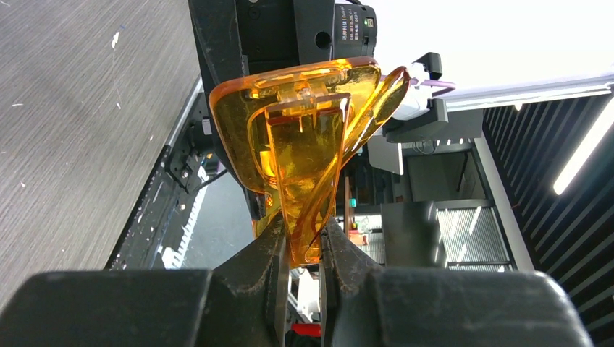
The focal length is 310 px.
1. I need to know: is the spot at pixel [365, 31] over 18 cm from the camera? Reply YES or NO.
YES.
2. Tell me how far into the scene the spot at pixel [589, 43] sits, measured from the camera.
It's 70.4 cm away.
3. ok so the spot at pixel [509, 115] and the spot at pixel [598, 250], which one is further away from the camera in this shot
The spot at pixel [509, 115] is further.
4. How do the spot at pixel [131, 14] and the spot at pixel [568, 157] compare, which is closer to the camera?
The spot at pixel [131, 14] sits closer.
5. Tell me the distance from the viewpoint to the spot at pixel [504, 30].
The depth is 68.6 cm.
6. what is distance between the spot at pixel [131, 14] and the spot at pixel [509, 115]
approx 405.8 cm
